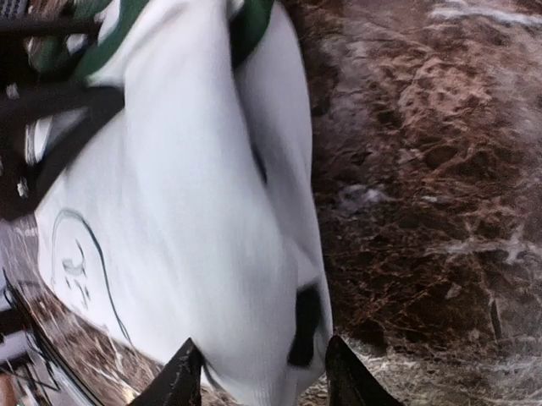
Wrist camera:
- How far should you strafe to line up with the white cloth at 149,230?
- Left: 5 cm.
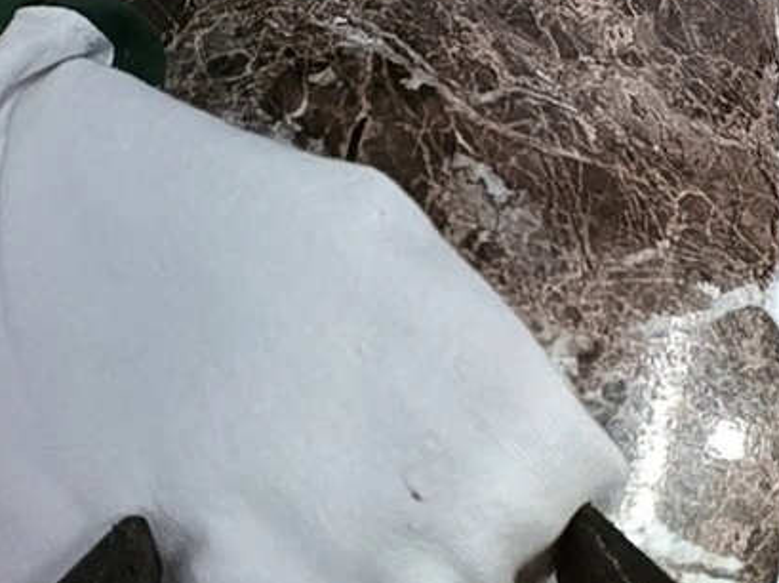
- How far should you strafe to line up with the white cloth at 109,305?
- Left: 4 cm.
